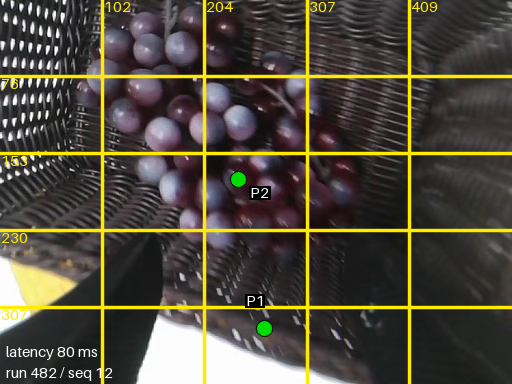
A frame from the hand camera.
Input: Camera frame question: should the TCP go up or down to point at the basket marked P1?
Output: Down.
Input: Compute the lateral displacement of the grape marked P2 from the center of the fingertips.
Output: 0.007m left.
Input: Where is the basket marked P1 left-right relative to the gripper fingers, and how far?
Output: 0.005m right.
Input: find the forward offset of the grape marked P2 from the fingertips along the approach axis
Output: 0.112m.
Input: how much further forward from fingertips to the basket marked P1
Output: 0.030m.
